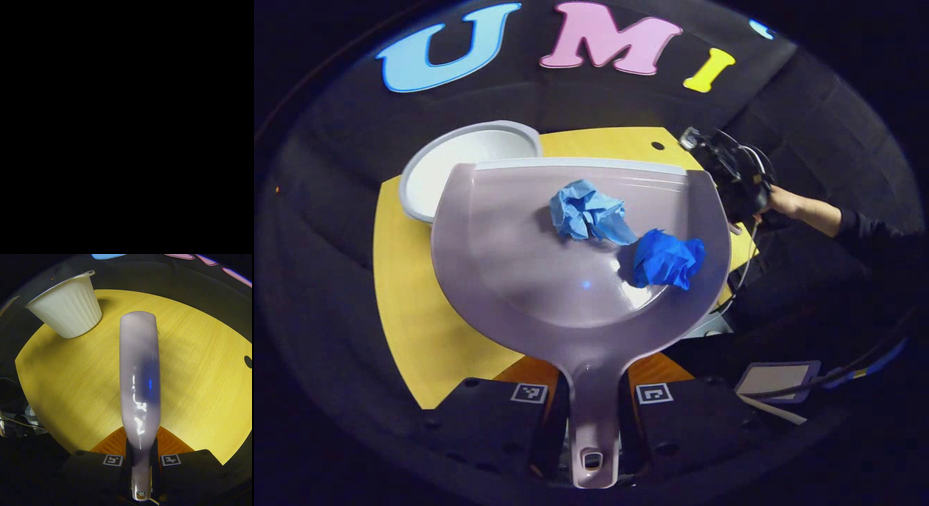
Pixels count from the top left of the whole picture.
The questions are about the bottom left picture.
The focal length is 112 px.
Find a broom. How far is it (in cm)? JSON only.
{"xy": [139, 376], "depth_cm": 9.4}
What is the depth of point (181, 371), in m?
0.232
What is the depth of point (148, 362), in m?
0.096
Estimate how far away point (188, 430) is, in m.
0.203
